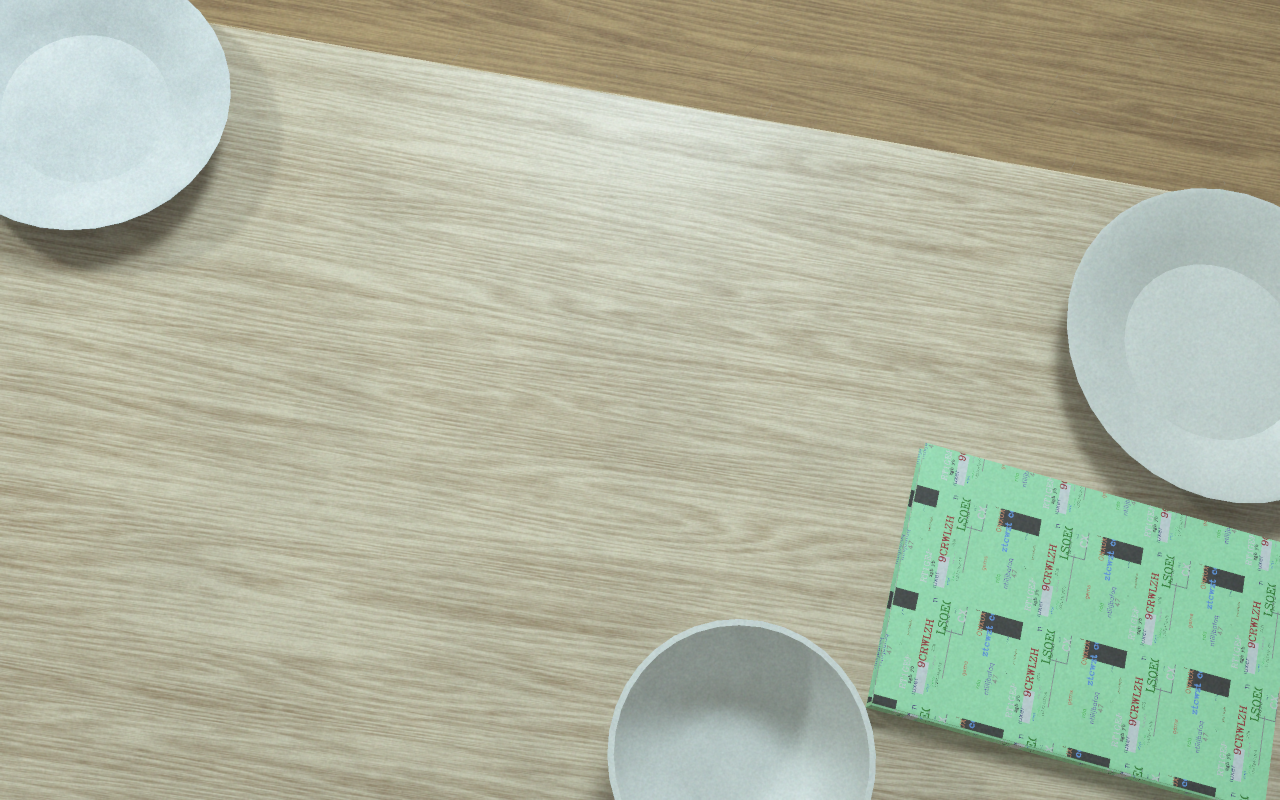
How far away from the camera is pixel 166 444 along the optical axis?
31.48 inches

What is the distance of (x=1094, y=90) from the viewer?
1662mm

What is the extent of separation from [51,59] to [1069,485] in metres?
0.590

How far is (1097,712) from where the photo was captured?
80.1 cm

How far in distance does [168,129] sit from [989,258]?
0.454m

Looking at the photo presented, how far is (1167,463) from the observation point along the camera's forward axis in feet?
2.754

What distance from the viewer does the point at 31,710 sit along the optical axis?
755 millimetres

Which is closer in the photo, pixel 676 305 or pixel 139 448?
pixel 139 448

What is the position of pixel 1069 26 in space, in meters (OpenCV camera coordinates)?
(0.458, -0.398, 1.681)

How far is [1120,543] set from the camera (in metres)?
0.828

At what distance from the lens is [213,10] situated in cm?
157.5

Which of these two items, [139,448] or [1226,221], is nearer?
[139,448]

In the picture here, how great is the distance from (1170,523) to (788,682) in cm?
22.6

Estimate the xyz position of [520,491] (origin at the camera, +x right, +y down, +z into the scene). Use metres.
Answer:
(-0.062, 0.047, 0.813)

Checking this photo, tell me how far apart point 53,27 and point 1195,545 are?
670 millimetres

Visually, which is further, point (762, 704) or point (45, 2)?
point (45, 2)

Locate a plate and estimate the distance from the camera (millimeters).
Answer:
[105,107], 844 millimeters

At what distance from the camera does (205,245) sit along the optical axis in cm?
83.2
